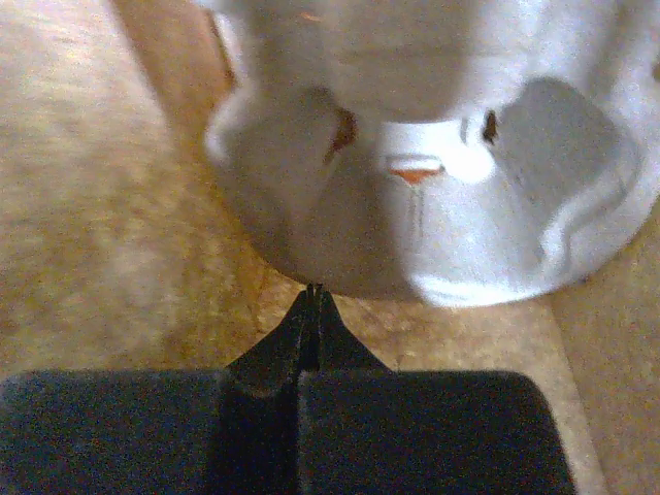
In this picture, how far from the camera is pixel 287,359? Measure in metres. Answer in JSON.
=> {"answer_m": 0.087}
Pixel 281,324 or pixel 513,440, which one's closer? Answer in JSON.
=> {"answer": "pixel 513,440"}
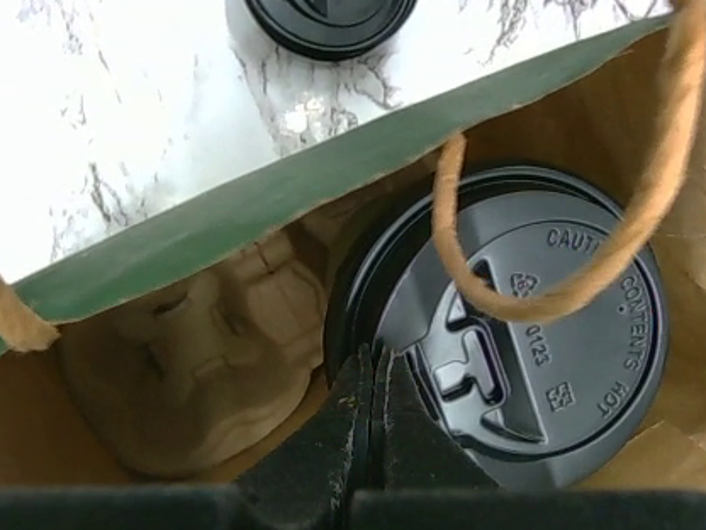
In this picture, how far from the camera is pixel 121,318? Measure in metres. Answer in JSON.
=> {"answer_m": 0.335}
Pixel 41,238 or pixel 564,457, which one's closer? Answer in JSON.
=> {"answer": "pixel 564,457"}
